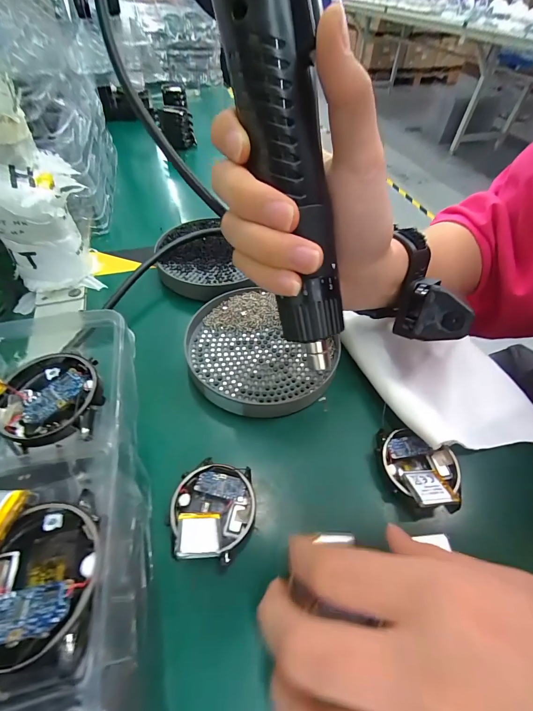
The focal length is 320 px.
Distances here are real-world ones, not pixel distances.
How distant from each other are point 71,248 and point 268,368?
0.671ft

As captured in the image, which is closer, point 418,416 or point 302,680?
point 302,680

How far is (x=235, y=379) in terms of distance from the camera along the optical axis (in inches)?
8.96

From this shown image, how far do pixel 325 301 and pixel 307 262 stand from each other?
0.023 meters

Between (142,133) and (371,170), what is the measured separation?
69.1 cm

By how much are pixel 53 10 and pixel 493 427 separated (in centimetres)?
75.6

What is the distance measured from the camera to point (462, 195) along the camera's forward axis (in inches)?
91.79

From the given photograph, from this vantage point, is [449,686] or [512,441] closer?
[449,686]

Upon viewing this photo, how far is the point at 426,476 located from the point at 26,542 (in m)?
0.192

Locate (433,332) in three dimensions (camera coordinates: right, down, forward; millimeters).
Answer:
(100, -14, 191)

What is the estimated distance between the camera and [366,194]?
151 millimetres

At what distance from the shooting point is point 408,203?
1.951m

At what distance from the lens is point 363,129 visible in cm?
13.6

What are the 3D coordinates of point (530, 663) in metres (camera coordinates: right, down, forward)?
(0.069, 0.081, 0.084)

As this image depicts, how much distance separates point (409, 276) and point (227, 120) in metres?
0.137

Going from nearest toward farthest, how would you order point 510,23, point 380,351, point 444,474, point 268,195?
point 268,195 < point 444,474 < point 380,351 < point 510,23

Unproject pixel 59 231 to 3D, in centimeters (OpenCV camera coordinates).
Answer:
(-17.4, -10.5, 26.9)

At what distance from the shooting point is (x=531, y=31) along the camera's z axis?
1.561 metres

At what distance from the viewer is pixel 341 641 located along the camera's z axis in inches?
4.06

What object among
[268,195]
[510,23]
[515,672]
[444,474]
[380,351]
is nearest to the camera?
[515,672]

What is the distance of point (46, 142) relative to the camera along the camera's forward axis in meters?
0.280

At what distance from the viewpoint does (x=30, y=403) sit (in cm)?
14.2

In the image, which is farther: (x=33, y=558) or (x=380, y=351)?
(x=380, y=351)
